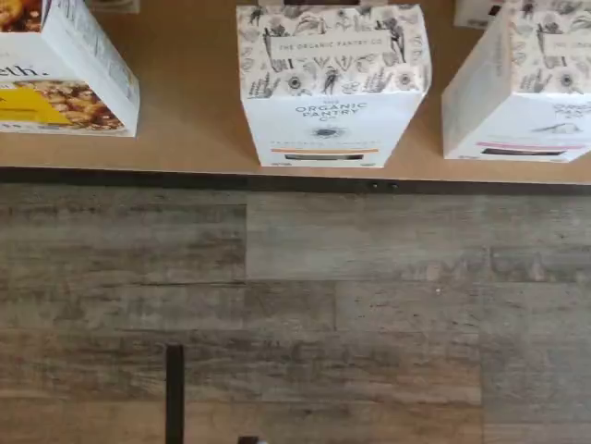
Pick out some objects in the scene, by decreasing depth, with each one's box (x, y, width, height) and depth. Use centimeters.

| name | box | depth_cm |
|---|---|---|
| white patterned cardboard box | [0, 0, 139, 136] | 39.5 |
| white patterned cardboard box | [442, 0, 149, 162] | 36.4 |
| white patterned cardboard box | [237, 5, 194, 162] | 36.0 |

